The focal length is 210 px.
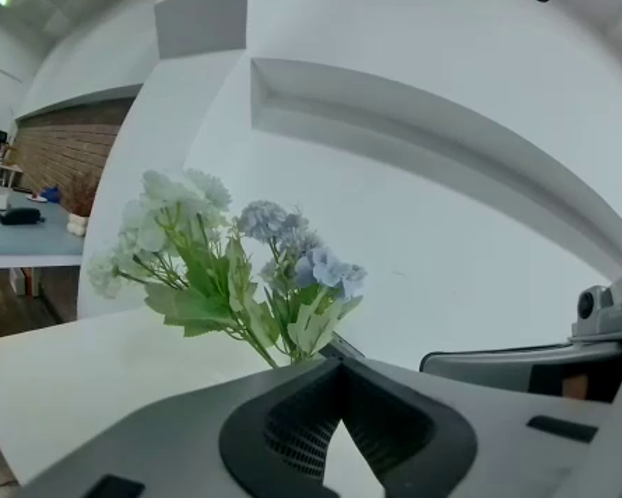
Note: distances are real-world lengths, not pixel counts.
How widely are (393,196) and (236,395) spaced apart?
0.581m

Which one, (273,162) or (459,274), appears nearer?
(459,274)

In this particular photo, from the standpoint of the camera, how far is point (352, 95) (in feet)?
1.716

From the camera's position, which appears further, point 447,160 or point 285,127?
point 285,127

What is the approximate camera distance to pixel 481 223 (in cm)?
49.4

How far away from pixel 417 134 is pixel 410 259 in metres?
0.378

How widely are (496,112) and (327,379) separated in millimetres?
654

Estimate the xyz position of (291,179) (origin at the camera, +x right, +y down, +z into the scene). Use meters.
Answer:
(-0.059, -0.203, 0.609)

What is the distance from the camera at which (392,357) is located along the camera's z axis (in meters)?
0.531

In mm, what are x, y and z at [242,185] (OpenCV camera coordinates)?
(-214, -196, 638)

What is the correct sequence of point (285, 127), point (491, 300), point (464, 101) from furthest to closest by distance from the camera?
point (285, 127)
point (491, 300)
point (464, 101)

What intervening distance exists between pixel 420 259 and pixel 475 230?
0.196m

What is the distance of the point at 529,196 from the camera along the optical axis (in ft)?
1.507

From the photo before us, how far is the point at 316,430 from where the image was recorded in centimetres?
8.4

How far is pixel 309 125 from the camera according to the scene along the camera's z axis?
0.608 meters

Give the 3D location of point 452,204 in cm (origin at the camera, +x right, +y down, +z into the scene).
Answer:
(39.8, -13.0, 51.5)

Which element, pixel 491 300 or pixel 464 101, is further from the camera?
pixel 491 300

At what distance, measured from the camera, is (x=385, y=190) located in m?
0.555

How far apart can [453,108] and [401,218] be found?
320 millimetres

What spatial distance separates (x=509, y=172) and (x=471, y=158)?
143 millimetres

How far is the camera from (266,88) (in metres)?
0.605

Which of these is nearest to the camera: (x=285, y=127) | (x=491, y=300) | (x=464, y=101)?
(x=464, y=101)

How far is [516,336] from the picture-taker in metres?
0.449
